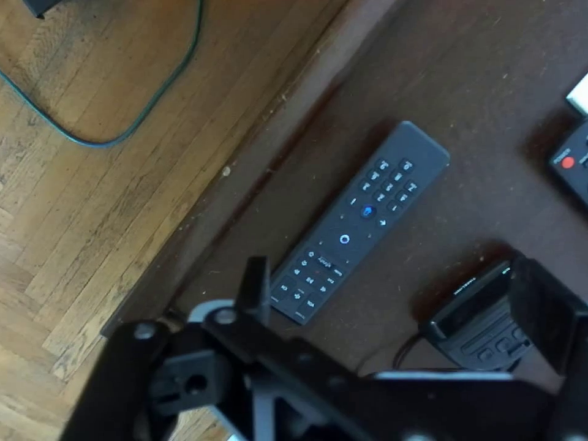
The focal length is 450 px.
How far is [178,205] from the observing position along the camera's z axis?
103.8cm

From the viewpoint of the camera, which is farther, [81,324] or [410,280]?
[81,324]

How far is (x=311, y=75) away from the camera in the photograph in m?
0.30

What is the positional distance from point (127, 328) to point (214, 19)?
92.2cm

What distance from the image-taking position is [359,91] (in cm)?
31.9

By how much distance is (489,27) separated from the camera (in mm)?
306

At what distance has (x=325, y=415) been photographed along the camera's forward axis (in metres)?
0.08

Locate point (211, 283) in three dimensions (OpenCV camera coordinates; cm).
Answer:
(-6.6, 5.1, 36.2)

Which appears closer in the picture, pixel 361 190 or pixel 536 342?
pixel 536 342

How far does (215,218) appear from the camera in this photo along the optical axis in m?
0.33

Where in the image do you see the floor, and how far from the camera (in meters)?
(62,245), 1.063 meters

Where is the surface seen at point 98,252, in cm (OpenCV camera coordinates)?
(-46.1, 7.5, 107.1)

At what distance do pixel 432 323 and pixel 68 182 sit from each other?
913 mm

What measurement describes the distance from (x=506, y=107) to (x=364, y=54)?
0.11 meters

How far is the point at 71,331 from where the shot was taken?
1.14 m

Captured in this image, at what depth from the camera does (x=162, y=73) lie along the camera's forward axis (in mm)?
944

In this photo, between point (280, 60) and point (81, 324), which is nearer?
point (280, 60)

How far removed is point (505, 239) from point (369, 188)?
5.10 inches
